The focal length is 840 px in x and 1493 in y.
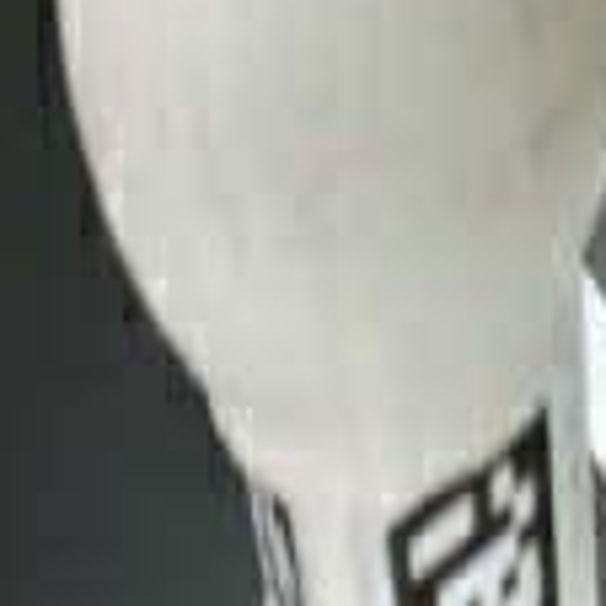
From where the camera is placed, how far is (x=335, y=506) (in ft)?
0.283

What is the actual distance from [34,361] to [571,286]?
0.089 meters

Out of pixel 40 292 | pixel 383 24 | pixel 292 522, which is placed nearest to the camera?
pixel 383 24

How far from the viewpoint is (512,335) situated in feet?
0.257

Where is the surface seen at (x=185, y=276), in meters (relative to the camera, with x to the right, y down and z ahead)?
(-0.011, -0.001, 0.077)

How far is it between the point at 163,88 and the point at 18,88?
0.221 feet

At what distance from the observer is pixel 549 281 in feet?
0.256

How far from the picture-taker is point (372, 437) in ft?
0.261

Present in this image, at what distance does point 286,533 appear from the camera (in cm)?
9.6

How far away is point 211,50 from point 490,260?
0.026m

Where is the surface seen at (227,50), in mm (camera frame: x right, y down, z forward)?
(-6, -11, 68)

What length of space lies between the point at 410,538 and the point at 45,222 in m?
0.071

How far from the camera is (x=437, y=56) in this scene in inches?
2.61

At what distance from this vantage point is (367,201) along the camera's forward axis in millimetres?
69

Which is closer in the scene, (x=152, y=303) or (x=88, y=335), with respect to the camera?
(x=152, y=303)

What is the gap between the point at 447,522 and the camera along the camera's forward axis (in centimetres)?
9.1

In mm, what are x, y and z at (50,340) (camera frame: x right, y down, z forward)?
(-41, 3, 138)

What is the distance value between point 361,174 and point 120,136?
23 millimetres

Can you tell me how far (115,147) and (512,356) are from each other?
0.126 ft

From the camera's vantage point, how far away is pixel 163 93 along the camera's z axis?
71mm

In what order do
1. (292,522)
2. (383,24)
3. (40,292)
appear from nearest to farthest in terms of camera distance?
(383,24), (292,522), (40,292)

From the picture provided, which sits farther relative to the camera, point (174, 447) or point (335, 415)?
point (174, 447)

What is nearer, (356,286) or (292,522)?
(356,286)
